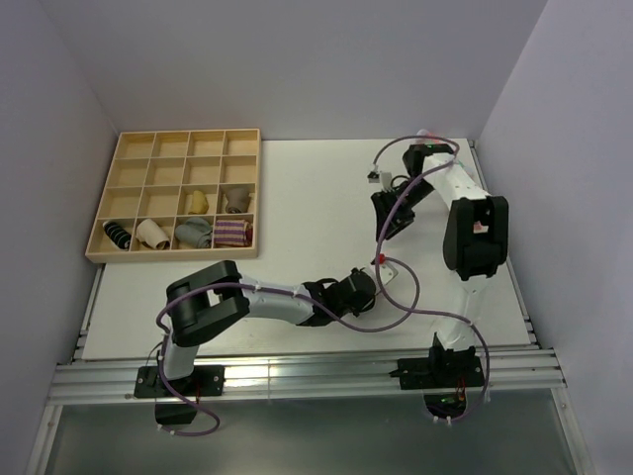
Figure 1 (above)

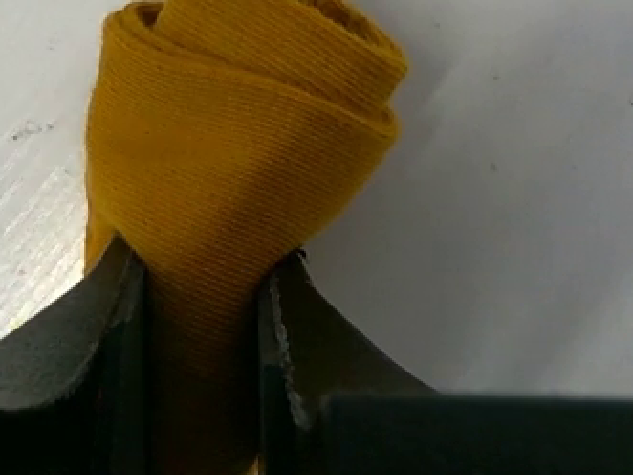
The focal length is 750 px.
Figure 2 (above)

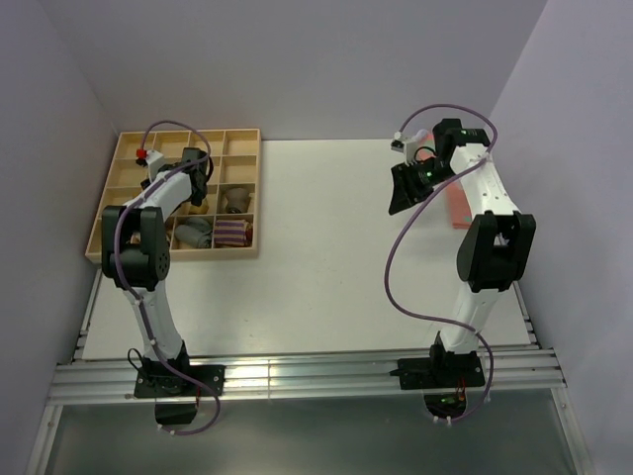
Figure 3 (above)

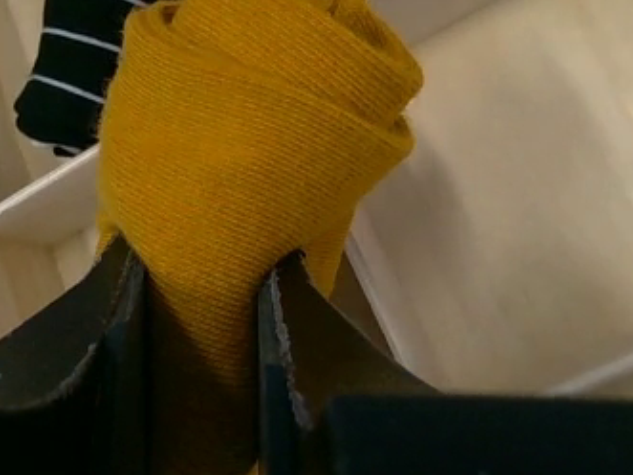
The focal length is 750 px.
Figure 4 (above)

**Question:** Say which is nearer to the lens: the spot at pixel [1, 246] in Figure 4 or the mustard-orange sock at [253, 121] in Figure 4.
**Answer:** The mustard-orange sock at [253, 121] in Figure 4

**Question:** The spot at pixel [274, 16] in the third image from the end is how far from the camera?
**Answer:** About 4.6 inches

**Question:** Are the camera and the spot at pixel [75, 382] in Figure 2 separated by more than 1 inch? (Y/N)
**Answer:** Y

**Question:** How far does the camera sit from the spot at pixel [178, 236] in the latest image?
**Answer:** About 4.5 inches

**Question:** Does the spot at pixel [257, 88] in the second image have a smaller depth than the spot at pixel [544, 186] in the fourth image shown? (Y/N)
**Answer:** Y

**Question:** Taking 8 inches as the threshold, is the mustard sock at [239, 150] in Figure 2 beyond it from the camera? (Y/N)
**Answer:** N

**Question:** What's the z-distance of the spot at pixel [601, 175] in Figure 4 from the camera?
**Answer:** About 8.6 inches

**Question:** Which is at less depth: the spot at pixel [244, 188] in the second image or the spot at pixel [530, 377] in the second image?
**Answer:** The spot at pixel [244, 188] in the second image

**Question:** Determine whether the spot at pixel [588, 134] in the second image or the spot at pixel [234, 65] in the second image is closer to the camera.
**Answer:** The spot at pixel [234, 65] in the second image

